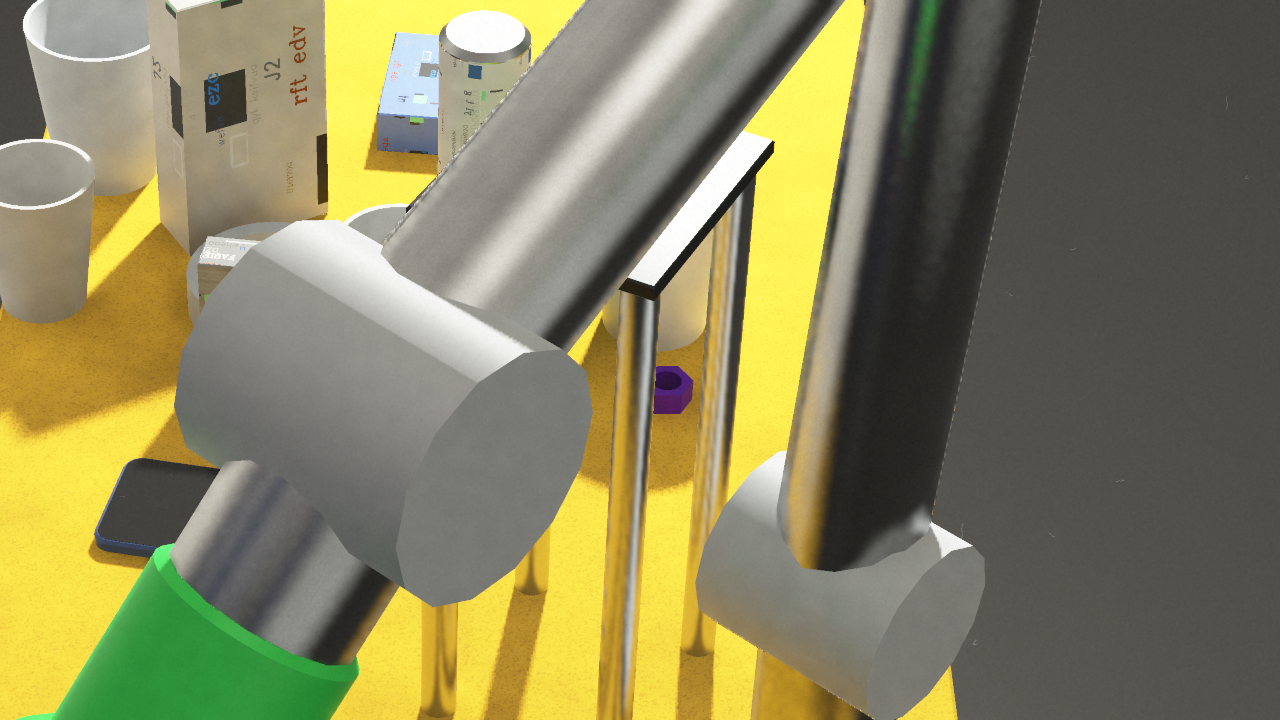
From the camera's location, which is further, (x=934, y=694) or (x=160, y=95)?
(x=160, y=95)

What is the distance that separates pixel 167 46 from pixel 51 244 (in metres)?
0.129

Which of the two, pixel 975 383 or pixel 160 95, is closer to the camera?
pixel 160 95

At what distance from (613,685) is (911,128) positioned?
39.1cm

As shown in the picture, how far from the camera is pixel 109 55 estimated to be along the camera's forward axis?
6.006 ft

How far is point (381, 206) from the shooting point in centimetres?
163.9

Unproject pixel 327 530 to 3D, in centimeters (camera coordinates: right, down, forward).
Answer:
(-9.0, 4.9, 87.4)

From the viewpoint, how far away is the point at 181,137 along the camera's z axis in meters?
1.724

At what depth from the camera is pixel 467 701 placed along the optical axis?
4.924 feet

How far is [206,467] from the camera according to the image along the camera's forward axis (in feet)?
5.302

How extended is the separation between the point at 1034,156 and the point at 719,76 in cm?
239.3

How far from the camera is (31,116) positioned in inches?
128.12

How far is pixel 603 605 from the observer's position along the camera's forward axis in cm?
139.6

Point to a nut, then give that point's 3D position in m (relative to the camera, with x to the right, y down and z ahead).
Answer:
(671, 390), at (0.017, 0.017, 1.678)

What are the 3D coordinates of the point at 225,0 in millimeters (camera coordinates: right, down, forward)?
(-230, -199, 1683)

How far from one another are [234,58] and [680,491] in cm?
35.5

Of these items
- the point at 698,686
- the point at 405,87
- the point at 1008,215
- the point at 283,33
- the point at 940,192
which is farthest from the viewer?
the point at 1008,215

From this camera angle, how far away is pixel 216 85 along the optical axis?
67.44 inches
